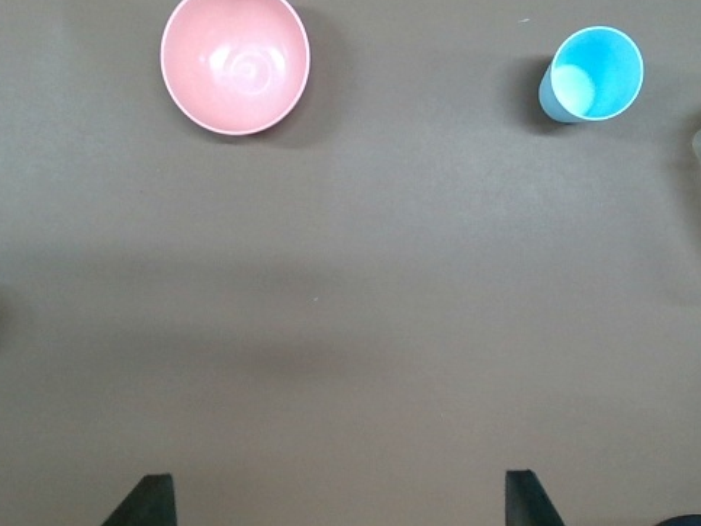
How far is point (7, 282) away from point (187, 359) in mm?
202

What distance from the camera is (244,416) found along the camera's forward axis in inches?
23.13

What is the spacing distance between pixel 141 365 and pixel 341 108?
0.33 m

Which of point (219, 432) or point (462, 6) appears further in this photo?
point (219, 432)

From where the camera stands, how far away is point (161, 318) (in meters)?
0.58

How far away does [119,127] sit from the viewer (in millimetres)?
568

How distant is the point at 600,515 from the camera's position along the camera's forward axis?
1.862 feet

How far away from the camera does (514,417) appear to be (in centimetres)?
56.4

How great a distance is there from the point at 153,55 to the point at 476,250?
36.9 cm

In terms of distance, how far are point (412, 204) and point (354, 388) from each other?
7.73 inches

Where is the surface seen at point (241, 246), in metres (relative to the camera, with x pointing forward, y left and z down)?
(0.570, 0.108, -0.016)

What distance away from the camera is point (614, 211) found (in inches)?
21.09

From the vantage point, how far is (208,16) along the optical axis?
516mm

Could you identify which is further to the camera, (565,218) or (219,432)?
(219,432)

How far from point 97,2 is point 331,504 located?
55.6 cm

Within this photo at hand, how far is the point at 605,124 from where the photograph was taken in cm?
52.8

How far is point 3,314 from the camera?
59.8 centimetres

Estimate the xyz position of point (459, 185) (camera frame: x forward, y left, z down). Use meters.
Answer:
(0.546, -0.107, -0.076)

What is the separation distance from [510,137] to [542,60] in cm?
7.7

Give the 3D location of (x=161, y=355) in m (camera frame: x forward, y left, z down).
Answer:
(0.588, 0.194, 0.096)

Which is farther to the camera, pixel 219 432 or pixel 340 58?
pixel 219 432
